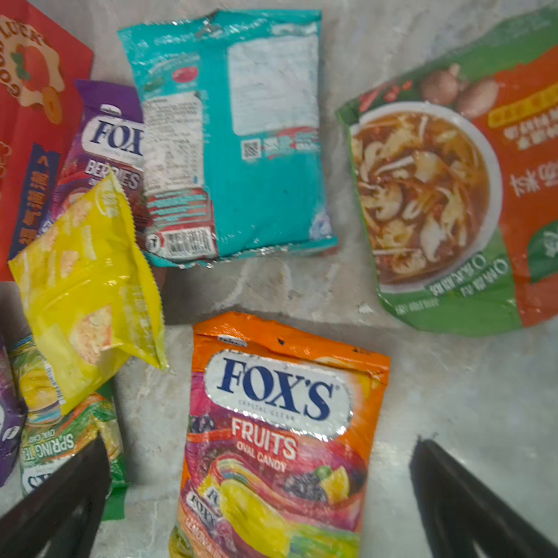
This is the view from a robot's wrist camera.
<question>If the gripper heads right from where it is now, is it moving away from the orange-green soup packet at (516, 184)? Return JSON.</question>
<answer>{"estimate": false}</answer>
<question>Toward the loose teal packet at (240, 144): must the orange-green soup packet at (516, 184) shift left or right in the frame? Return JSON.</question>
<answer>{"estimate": "left"}</answer>
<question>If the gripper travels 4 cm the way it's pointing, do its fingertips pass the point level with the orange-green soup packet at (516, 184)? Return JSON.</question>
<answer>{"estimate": false}</answer>
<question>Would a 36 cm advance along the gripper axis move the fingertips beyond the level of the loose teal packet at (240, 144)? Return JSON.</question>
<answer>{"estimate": true}</answer>
